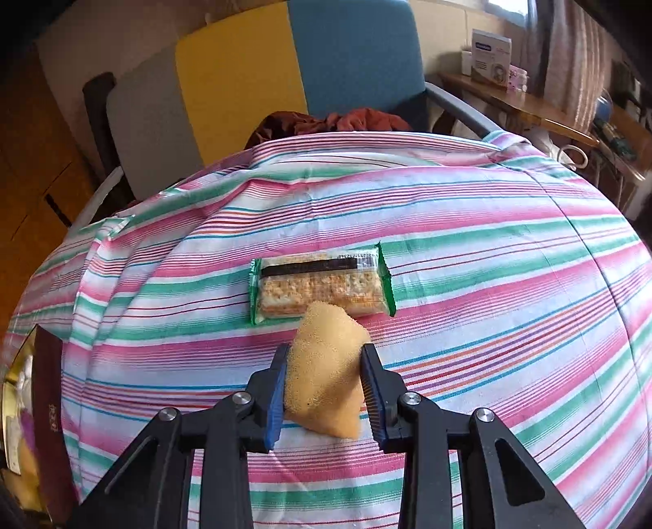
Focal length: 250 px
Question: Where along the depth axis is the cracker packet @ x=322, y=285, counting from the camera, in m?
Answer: 0.174

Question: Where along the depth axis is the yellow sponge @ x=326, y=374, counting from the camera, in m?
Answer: 0.109

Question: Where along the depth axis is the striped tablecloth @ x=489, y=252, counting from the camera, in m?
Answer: 0.193

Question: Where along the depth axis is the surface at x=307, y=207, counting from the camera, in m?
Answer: 0.251

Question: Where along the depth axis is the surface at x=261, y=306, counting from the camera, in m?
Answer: 0.175

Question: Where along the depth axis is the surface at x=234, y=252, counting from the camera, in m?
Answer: 0.231

